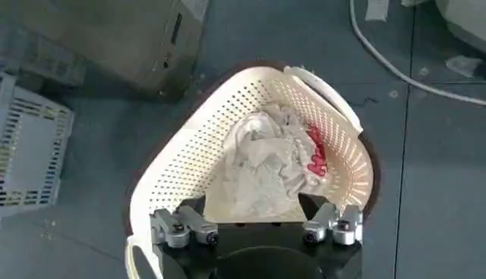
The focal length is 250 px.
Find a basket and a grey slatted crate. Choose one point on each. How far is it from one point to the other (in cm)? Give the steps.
Basket: at (176, 180), depth ≈ 47.5 cm
Grey slatted crate: at (36, 120), depth ≈ 78.4 cm
Offset in the image plane ≈ 54.6 cm
Depth offset = 78.4 − 47.5 = 30.9 cm
Total distance = √(offset in the image plane² + depth offset²) = √(54.6² + 30.9²) = 62.7 cm
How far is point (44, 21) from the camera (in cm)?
38.3
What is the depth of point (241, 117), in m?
0.494
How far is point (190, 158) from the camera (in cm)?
47.7
